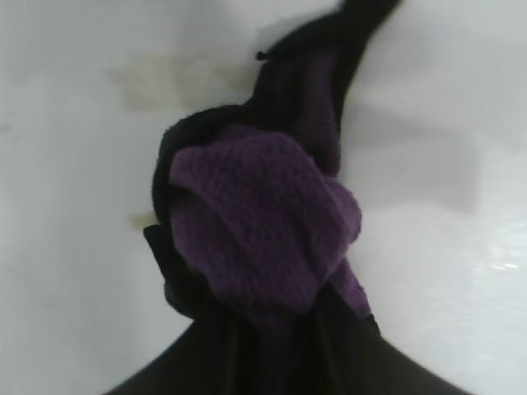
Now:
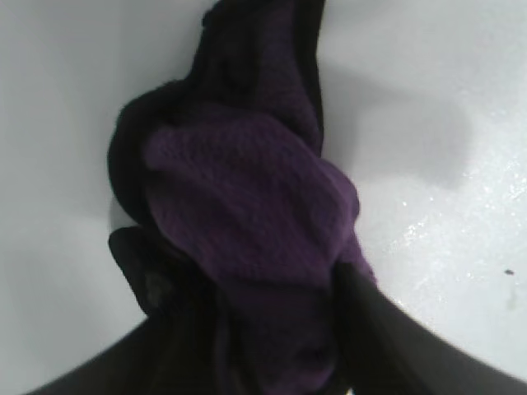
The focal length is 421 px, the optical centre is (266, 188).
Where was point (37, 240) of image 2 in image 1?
[123, 203]
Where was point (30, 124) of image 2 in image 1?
[144, 87]
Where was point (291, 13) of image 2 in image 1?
moved
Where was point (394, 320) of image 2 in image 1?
on the gripper
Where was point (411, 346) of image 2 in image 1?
on the gripper
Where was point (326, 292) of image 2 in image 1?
moved
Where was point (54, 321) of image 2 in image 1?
[119, 291]
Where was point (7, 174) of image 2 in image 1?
[111, 133]
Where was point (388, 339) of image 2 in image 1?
on the gripper
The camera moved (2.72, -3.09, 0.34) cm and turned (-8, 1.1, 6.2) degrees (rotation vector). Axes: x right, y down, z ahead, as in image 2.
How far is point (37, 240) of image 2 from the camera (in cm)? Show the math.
Match in image 1: (123, 203)
Lens distortion: small
Without the rotation = (123, 203) rotated by (8, -1.1, -6.2) degrees = (113, 160)
Shift in y = 160 − 240 = -80 px
Pixels from centre = 160 − 188 = -28 px
Depth = (focal length × move down − pixels from centre × move ahead) / shift = (421 × (-3.09) − (-28) × 0.34) / (-80) = (-1300.89 − (-9.52)) / (-80) = -1291.37 / (-80) = 16.1 cm
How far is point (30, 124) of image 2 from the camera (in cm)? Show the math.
Match in image 1: (144, 87)
Lens distortion: small
Without the rotation = (144, 87) rotated by (8, -1.1, -6.2) degrees = (116, 37)
Shift in y = 37 − 124 = -87 px
Pixels from centre = 37 − 188 = -151 px
Depth = (focal length × move down − pixels from centre × move ahead) / shift = (421 × (-3.09) − (-151) × 0.34) / (-87) = (-1300.89 − (-51.34)) / (-87) = -1249.55 / (-87) = 14.4 cm
